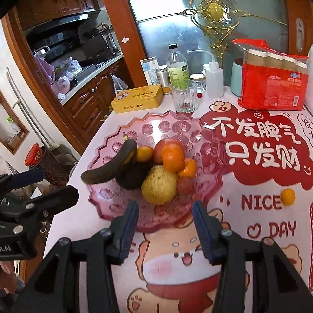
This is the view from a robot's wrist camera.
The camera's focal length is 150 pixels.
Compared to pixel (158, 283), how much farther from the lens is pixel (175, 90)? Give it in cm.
About 21.5 cm further away.
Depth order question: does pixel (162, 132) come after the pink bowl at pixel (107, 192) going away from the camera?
Yep
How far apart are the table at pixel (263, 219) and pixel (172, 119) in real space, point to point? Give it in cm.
approx 29.4 cm
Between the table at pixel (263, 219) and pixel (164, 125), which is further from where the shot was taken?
Pixel (164, 125) sits farther back.
